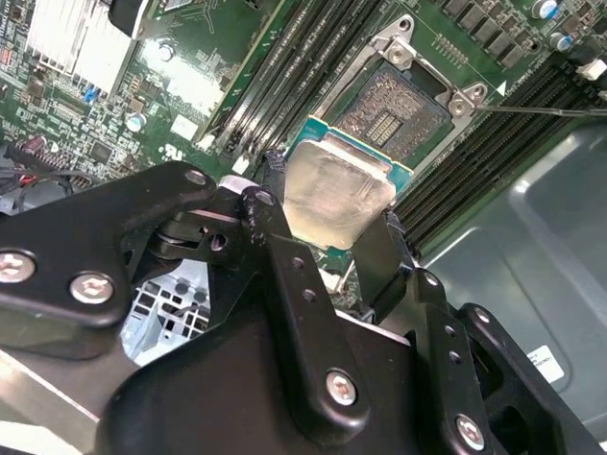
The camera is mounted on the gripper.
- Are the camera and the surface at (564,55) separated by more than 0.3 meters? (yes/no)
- No
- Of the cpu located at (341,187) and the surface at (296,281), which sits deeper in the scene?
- The cpu located at (341,187)
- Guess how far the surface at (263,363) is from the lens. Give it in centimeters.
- About 6.7 centimeters
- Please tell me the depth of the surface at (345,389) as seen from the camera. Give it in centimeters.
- About 6.3 centimeters
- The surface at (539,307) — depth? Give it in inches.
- About 7.4 inches
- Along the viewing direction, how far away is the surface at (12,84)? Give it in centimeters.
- About 21.0 centimeters
